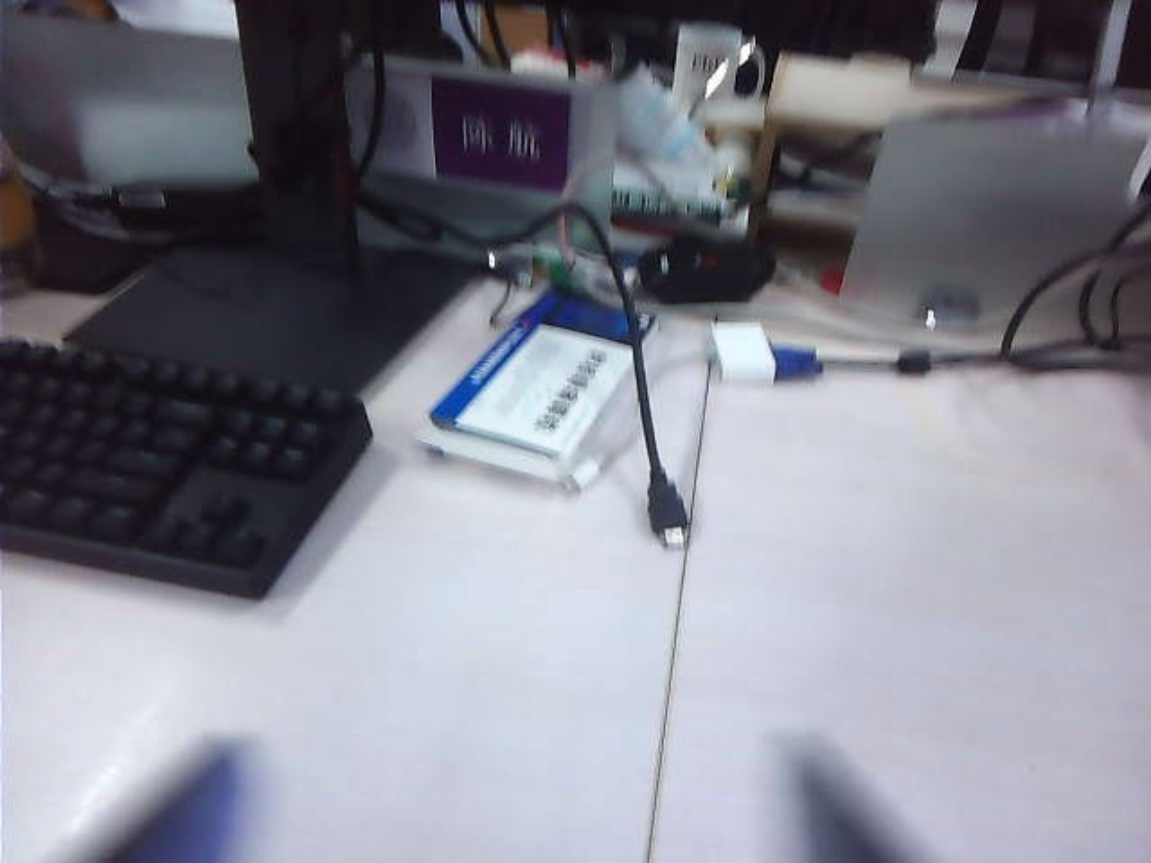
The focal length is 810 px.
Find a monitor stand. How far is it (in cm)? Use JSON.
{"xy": [245, 310], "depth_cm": 61.4}
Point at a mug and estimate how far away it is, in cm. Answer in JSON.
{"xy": [713, 53], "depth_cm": 101.2}
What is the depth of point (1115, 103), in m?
0.70
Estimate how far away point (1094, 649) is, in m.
0.41
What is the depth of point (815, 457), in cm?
52.4
